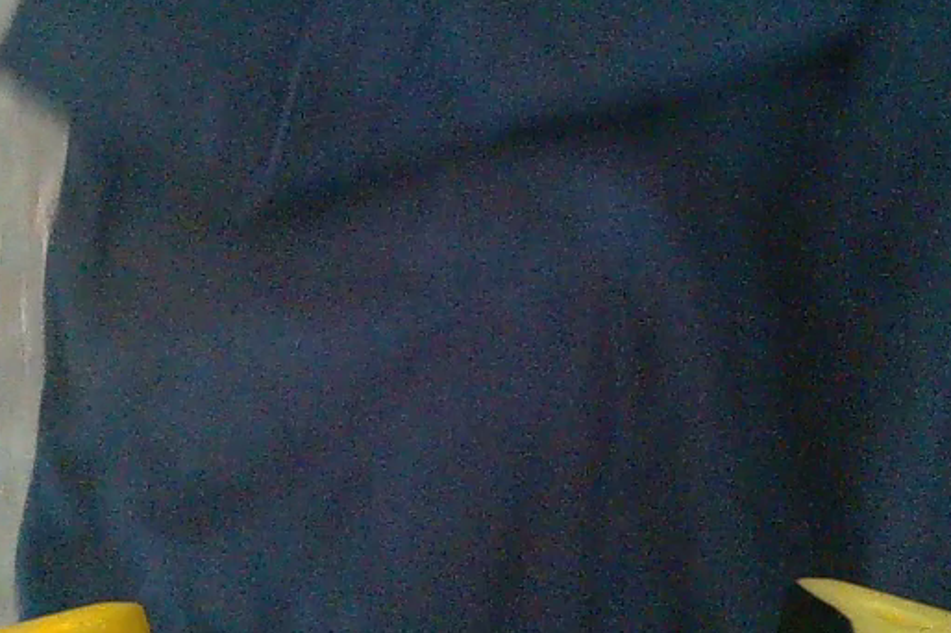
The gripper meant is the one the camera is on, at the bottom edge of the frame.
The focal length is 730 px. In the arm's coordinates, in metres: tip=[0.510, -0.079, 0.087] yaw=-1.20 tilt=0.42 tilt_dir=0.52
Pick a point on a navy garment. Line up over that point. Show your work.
Navy garment: at (480, 369)
Going straight down, the gripper lands at: (485, 494)
Offset right in the image ~ -0.001 m
Offset up in the image ~ 0.028 m
Image right, in the arm's axes = (cos(yaw), sin(yaw)) = (cos(-1.20), sin(-1.20)) = (0.362, -0.932)
Image up, in the arm's axes = (-sin(yaw), cos(yaw)) = (0.932, 0.362)
Move = offset right * image right + offset up * image up = -0.001 * (0.362, -0.932) + 0.028 * (0.932, 0.362) = (0.026, 0.011) m
Goal = tip + move = (0.510, -0.079) + (0.026, 0.011) = (0.536, -0.068) m
Length of the move = sqrt(0.026**2 + 0.011**2) = 0.028 m
Lined up to begin with (within 0.02 m)? 0.028 >= 0.02, so no
